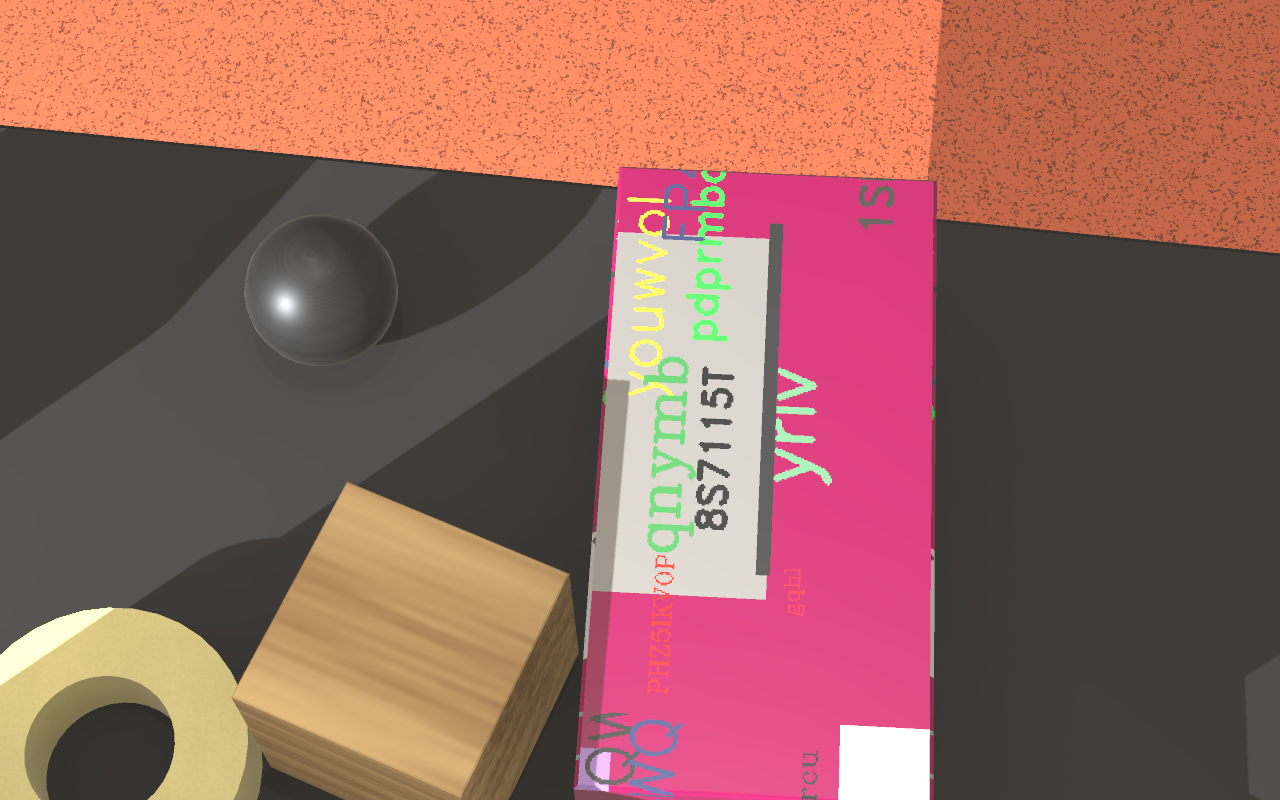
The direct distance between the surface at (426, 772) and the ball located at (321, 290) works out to 12.2cm.
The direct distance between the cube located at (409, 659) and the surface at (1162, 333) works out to 20.3cm.
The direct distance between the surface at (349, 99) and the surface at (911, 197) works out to 110.2cm.
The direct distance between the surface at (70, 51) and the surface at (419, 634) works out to 118.0cm.
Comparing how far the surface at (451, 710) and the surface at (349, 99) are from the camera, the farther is the surface at (349, 99).
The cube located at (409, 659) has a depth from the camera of 46.3cm.
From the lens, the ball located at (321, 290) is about 51.9cm away.
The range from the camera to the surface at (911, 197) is 47.9cm.
